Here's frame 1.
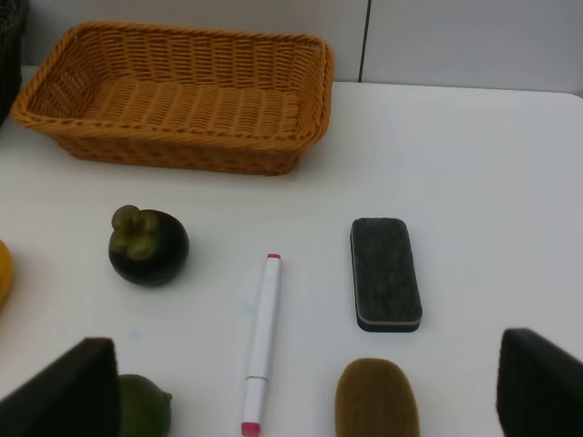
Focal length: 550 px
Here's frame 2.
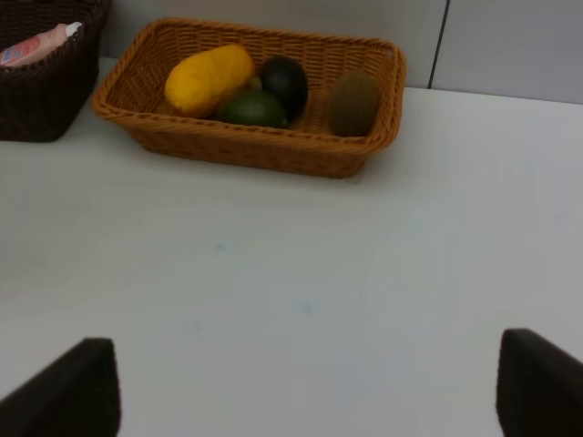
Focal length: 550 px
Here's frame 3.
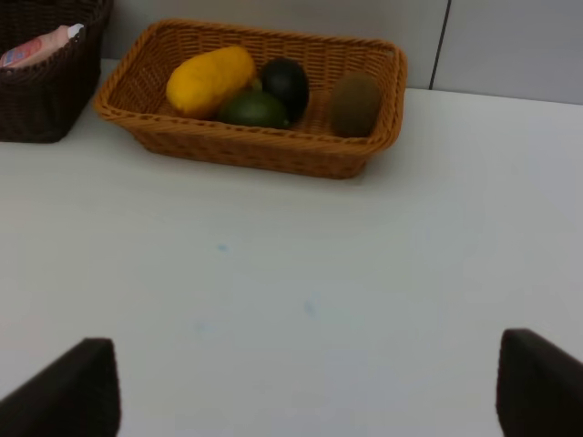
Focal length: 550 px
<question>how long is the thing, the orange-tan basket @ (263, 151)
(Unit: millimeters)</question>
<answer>299</answer>
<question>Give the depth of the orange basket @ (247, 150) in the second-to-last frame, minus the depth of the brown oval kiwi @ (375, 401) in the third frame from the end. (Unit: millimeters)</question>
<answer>186</answer>
